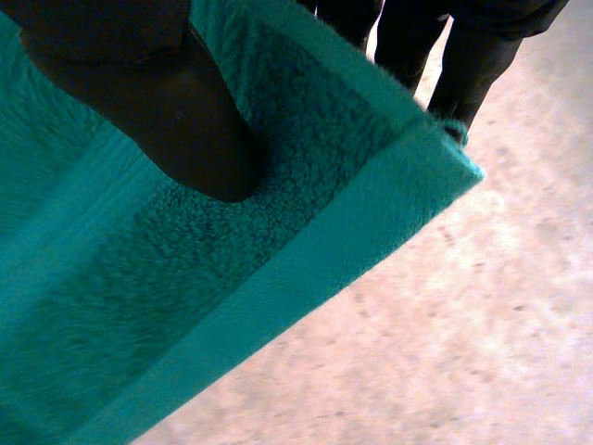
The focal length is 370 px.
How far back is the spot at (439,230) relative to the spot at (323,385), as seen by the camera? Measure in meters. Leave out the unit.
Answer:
0.133
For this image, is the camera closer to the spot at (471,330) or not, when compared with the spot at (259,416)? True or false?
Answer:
False
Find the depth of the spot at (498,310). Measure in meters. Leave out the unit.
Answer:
0.620
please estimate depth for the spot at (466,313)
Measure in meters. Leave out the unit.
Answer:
0.602
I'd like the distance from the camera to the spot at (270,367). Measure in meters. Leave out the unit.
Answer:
0.494
